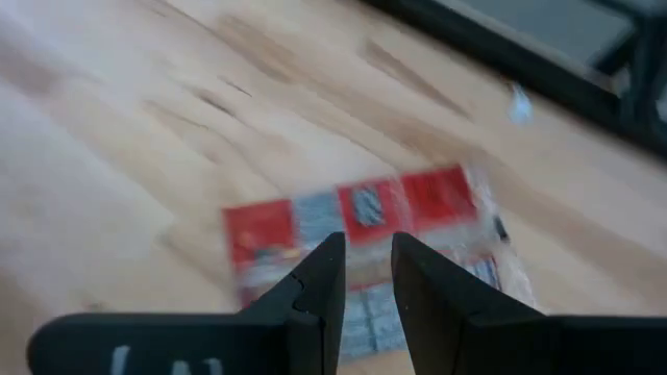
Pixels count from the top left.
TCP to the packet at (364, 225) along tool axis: 9 centimetres
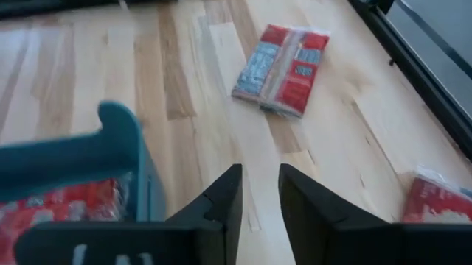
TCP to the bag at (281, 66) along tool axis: 28 centimetres
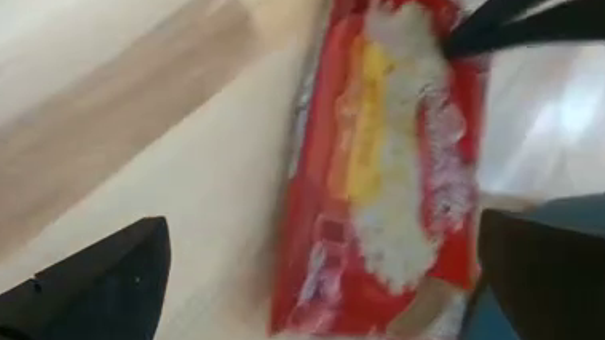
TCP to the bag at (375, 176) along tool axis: 9 centimetres
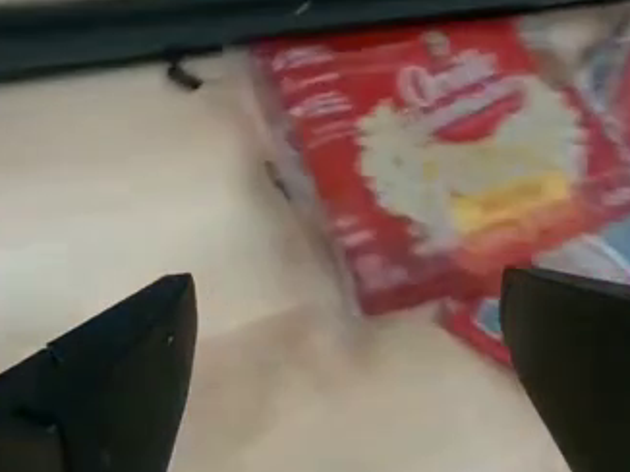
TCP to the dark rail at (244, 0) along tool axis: 16 centimetres
